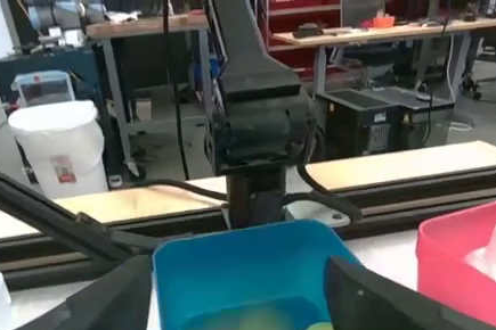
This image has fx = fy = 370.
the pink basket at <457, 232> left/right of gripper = right
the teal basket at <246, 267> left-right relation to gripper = right
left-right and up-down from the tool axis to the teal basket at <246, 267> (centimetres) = 2 to the right, then 8 down
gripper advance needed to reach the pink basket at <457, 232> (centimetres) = 14
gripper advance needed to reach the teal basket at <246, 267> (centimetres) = 15
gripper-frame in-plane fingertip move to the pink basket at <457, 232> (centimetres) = 17 to the right, then 5 down
